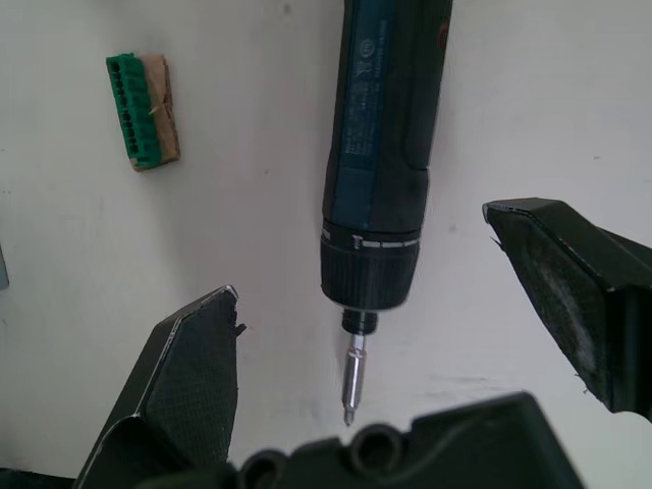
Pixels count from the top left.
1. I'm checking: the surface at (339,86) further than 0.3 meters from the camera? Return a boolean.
False
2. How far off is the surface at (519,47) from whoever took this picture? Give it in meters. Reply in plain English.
Along the camera's viewing axis, the surface at (519,47) is 0.143 meters out.
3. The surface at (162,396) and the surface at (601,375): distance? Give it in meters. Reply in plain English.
The real-world distance between the surface at (162,396) and the surface at (601,375) is approximately 0.073 meters.
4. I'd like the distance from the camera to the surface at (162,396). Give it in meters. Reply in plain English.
From the viewpoint of this photo, the surface at (162,396) is 0.068 meters away.
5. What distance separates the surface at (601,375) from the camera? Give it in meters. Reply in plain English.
Looking through the camera, the surface at (601,375) is about 0.066 meters away.
